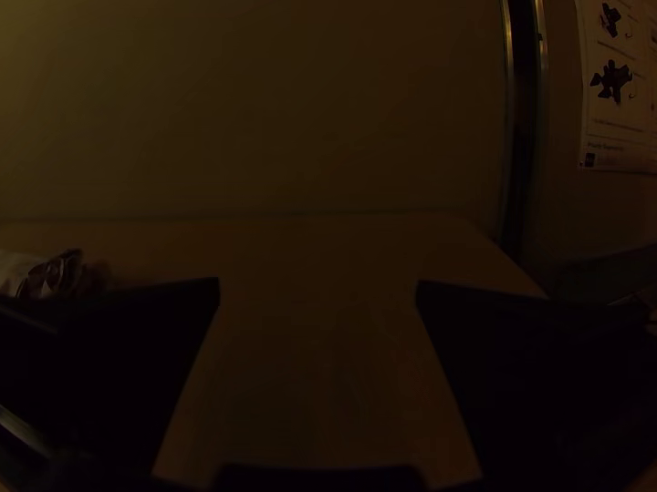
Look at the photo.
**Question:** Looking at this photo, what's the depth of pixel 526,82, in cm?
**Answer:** I'd say 46.8 cm.

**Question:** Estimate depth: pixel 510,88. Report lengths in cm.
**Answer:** The camera is 47.3 cm from pixel 510,88.

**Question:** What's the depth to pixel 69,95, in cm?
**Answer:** Estimated at 45.5 cm.

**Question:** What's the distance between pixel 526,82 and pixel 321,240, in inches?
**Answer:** Straight line: 20.0 in.

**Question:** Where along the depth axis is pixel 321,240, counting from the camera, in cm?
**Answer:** Around 46.4 cm.

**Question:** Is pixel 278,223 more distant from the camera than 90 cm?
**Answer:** no

